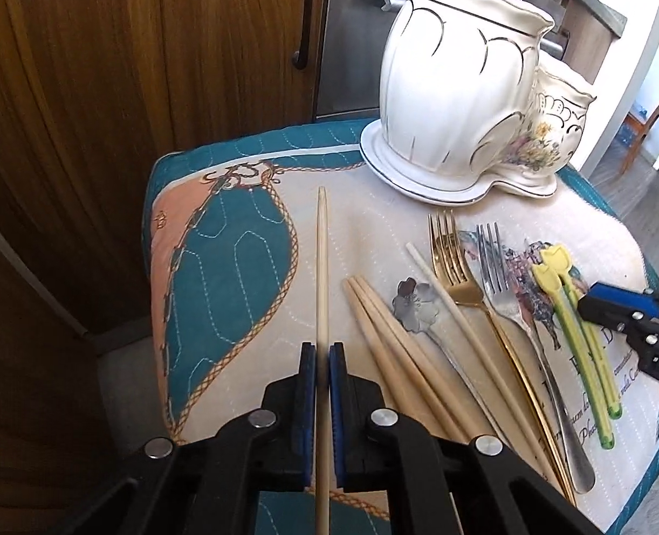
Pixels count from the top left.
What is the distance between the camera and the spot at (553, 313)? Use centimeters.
Its depth is about 18.5 cm.
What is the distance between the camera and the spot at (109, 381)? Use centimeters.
Its depth is about 53.0 cm.
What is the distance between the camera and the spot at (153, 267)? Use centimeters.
Its depth is about 18.1 cm.
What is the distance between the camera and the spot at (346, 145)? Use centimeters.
Its depth is about 25.0 cm.
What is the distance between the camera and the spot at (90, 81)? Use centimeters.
Its depth is about 23.1 cm.
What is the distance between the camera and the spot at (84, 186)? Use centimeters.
Its depth is about 31.5 cm.
